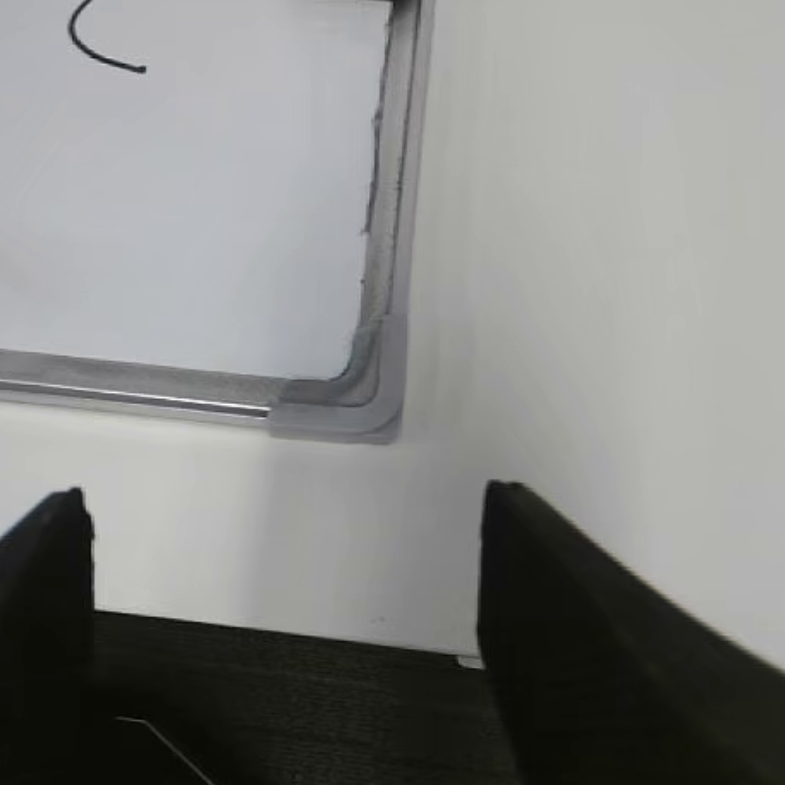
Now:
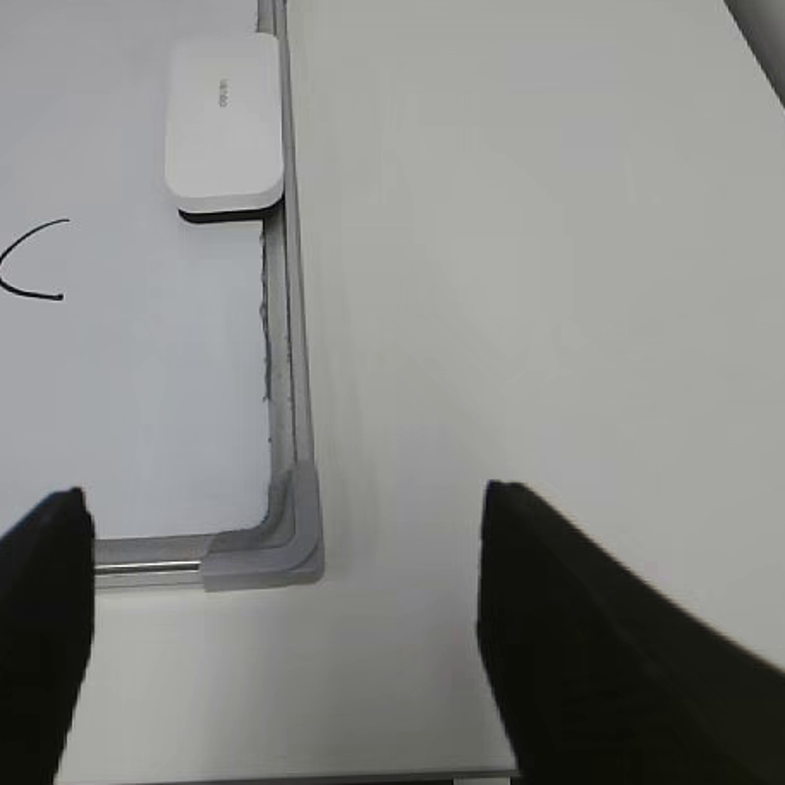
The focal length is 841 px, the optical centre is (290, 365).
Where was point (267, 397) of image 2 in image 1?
[365, 230]
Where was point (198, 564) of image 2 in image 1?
[267, 411]
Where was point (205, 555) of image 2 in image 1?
[276, 403]
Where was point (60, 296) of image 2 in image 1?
[143, 68]
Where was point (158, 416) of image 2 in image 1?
[240, 233]
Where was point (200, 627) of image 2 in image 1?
[260, 474]
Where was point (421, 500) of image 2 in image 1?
[523, 375]
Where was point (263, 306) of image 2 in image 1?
[377, 115]
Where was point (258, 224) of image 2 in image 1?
[386, 5]
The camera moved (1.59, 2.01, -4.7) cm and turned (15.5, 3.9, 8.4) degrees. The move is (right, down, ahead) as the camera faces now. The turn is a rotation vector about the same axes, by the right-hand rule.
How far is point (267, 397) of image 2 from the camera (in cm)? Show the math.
Match in image 1: (365, 230)
Lens distortion: small
Without the rotation = (365, 230) rotated by (-15.5, -3.9, -8.4) degrees = (303, 453)
Parallax in y = 453 - 397 = 56 px
Pixels from centre = 453 - 365 = 88 px
Depth = (focal length * move down - pixels from centre * move ahead) / parallax = (841 * 2.01 - 88 * (-4.7)) / 56 = (1690.41 - (-413.6)) / 56 = 2104.01 / 56 = 37.6 cm
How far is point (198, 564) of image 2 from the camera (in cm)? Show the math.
Match in image 1: (267, 411)
Lens distortion: small
Without the rotation = (267, 411) rotated by (-15.5, -3.9, -8.4) degrees = (231, 656)
Parallax in y = 656 - 564 = 92 px
Pixels from centre = 656 - 365 = 291 px
Depth = (focal length * move down - pixels from centre * move ahead) / parallax = (841 * 2.01 - 291 * (-4.7)) / 92 = (1690.41 - (-1367.7)) / 92 = 3058.11 / 92 = 33.2 cm
